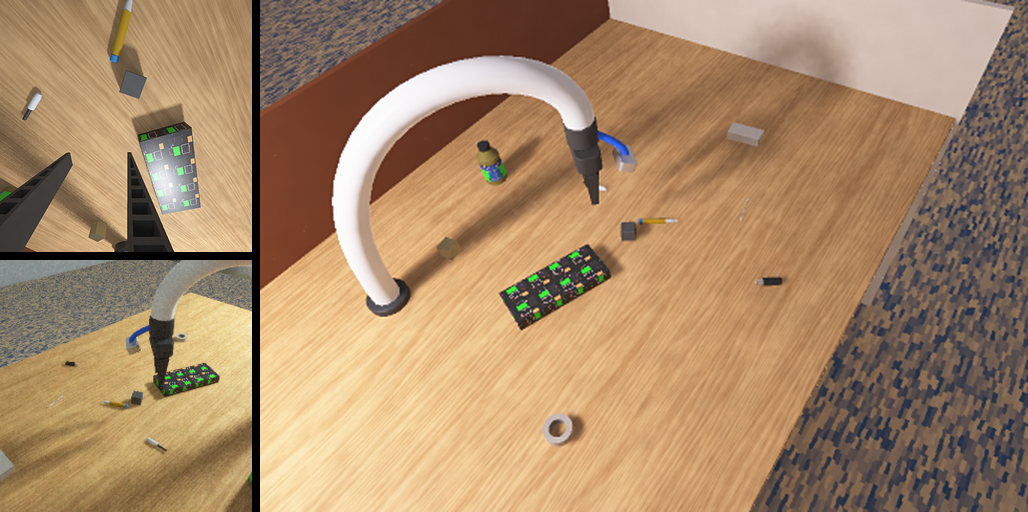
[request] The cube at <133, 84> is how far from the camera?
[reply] 6.7 in
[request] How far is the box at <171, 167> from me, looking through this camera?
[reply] 9.1 in
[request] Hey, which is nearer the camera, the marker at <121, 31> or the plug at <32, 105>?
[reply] The marker
